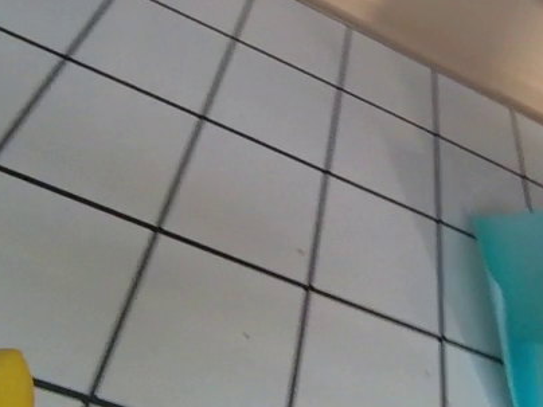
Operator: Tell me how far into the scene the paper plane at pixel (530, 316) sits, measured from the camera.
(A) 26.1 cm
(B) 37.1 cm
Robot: B
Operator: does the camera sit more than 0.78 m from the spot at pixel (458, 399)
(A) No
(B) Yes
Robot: A
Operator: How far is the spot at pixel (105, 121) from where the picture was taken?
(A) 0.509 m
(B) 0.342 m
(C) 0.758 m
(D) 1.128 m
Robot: B
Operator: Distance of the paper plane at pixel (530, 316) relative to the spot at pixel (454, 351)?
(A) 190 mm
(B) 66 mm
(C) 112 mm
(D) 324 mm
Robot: B
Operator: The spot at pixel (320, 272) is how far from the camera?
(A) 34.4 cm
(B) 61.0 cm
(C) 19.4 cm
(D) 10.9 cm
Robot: A
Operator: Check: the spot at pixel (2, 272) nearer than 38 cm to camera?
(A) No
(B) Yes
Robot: B
